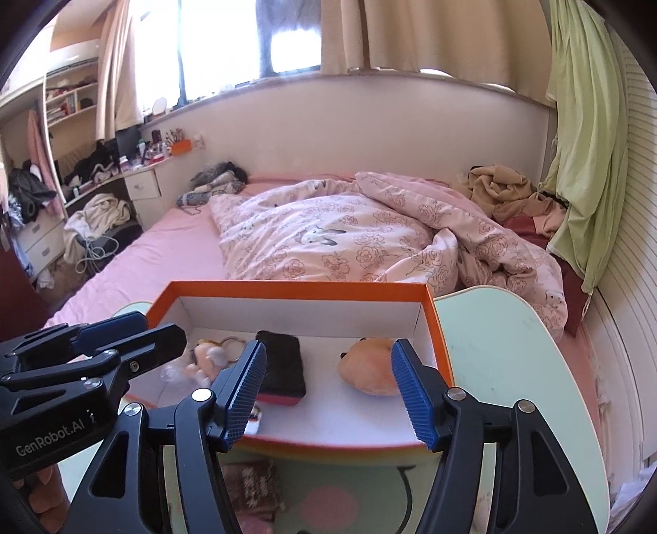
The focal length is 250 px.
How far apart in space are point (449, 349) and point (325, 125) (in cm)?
115.8

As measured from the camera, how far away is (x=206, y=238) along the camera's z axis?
2.975ft

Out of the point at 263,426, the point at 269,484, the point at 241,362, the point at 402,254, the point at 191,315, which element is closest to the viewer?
the point at 241,362

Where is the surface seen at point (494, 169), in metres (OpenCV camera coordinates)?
(0.626, -0.414, 0.741)

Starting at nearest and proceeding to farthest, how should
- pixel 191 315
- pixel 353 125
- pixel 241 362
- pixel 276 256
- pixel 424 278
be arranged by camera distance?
pixel 241 362, pixel 191 315, pixel 424 278, pixel 276 256, pixel 353 125

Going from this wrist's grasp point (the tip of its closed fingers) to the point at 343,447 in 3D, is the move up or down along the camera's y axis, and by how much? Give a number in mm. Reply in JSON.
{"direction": "down", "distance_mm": 43}

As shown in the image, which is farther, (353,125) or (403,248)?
(353,125)

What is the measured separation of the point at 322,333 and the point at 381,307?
0.063m

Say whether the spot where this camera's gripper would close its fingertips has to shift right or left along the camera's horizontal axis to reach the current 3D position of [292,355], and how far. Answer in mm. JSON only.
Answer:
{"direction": "left", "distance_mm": 31}

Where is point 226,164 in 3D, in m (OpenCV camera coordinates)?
(-0.581, -0.648, 1.241)

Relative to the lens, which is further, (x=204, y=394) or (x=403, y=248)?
(x=403, y=248)

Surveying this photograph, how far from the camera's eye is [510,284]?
1.059ft

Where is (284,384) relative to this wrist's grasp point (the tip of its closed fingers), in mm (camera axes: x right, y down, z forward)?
(-34, 42, 45)

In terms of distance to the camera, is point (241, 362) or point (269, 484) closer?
point (241, 362)

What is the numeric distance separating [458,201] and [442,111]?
0.786 m

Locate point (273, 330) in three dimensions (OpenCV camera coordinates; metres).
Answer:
(-0.055, 0.050, 0.242)

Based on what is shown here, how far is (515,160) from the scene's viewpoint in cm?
81.6

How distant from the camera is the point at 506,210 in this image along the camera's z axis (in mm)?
687

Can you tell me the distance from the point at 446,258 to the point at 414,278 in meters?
0.057

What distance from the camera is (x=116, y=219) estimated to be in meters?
1.201

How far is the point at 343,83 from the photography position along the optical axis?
2.892ft

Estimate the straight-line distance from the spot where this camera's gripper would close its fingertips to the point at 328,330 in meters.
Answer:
0.104

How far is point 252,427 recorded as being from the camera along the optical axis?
0.165 m

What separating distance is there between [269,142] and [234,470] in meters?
1.380

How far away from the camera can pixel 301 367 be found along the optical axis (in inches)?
7.61

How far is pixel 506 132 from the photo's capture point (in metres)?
0.754

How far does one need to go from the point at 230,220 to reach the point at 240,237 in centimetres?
16.6
